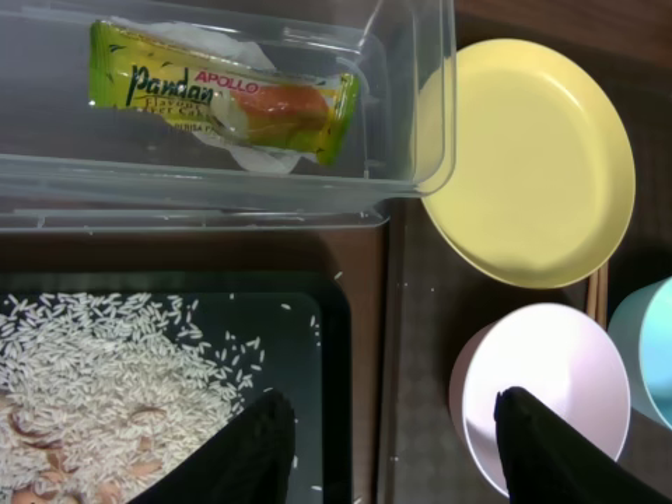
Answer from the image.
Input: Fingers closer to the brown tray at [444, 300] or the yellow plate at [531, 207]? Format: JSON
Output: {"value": "brown tray"}
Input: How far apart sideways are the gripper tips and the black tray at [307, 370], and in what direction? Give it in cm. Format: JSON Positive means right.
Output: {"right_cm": -5.0}
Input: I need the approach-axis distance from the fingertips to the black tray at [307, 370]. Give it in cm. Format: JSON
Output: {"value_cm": 14.7}
